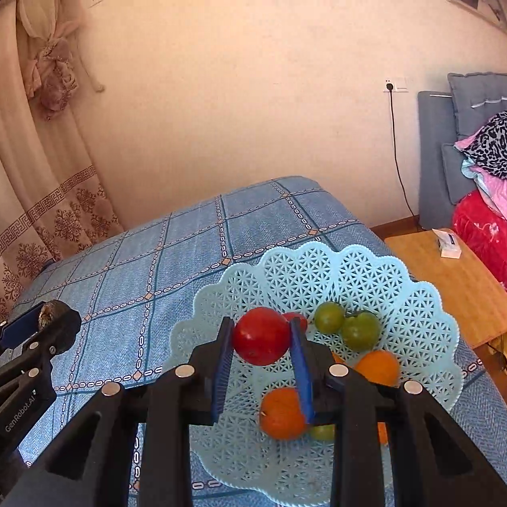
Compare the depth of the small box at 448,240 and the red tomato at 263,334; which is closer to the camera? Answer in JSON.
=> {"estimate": "red tomato"}
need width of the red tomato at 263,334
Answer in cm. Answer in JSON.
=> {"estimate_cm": 2.7}
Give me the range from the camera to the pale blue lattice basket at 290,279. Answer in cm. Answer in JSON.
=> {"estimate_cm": 24.5}
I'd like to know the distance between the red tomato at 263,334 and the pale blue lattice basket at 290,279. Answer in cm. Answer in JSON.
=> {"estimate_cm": 13.9}
